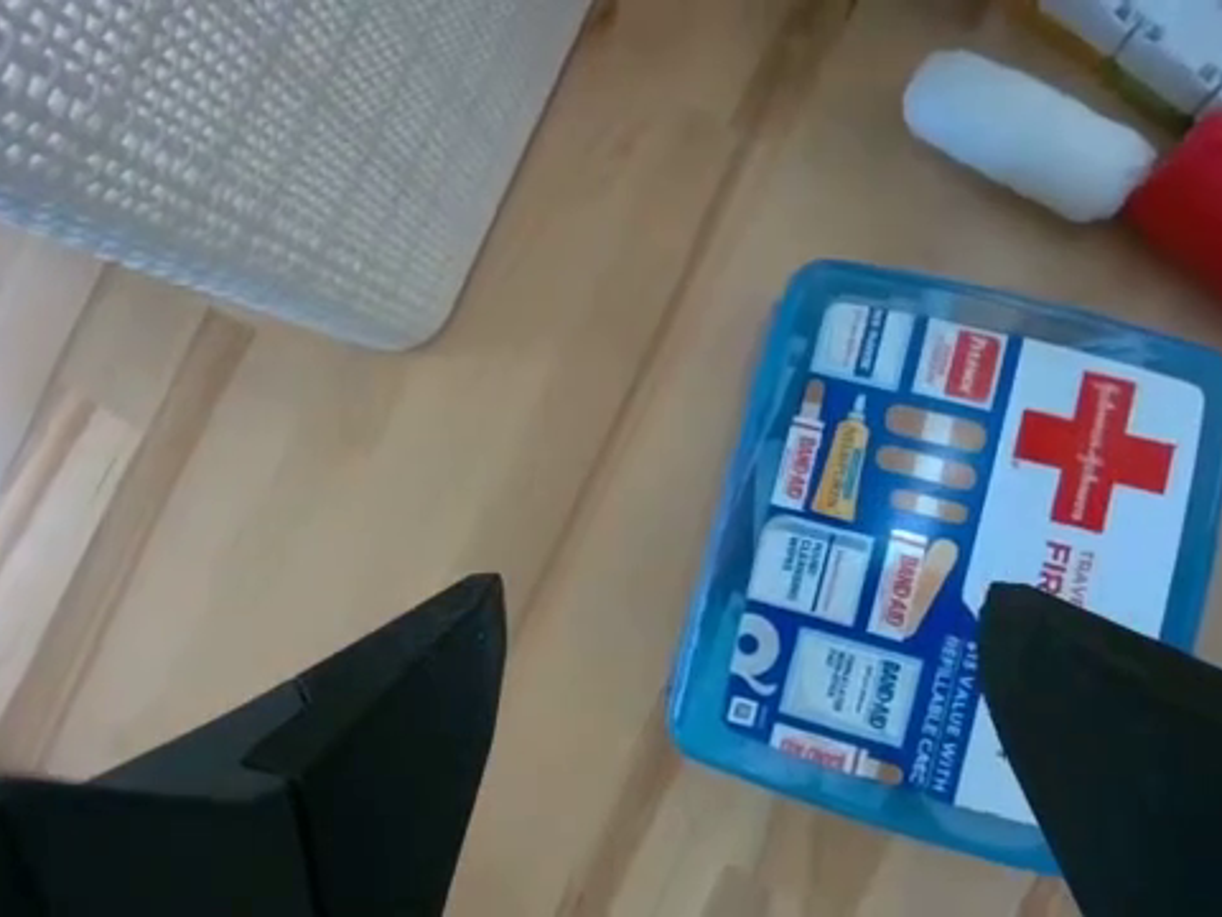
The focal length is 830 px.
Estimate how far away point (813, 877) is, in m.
0.272
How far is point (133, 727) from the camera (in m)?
0.303
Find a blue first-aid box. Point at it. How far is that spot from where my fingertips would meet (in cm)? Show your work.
Where the fingertips would meet: at (742, 611), depth: about 11.0 cm
Blue first-aid box: at (961, 561), depth: about 23.2 cm
Ahead = object depth - fingertip depth = 23.2 - 11.0 = 12.2 cm
Right of the fingertips: about 7.3 cm
Down from the fingertips: about 0.8 cm
Straight-line distance = sqrt(ahead^2 + right^2 + down^2) = sqrt(12.2^2 + 7.3^2 + 0.8^2) = 14.2 cm
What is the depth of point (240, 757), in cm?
6.0
